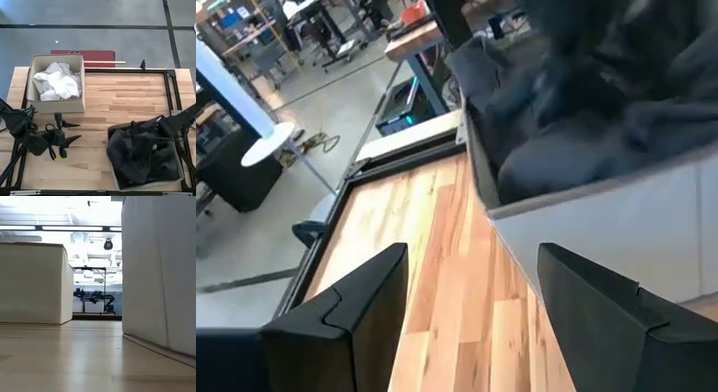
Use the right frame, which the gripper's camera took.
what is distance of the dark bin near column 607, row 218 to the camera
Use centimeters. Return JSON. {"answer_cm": 23.9}
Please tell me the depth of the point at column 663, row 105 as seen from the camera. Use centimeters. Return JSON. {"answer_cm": 27.8}
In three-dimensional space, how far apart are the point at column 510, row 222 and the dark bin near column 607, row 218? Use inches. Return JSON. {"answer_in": 2.6}
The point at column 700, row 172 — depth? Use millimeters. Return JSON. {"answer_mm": 221}
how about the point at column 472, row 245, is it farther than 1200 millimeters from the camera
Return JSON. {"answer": false}
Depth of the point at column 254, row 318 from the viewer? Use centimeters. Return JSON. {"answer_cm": 233.5}
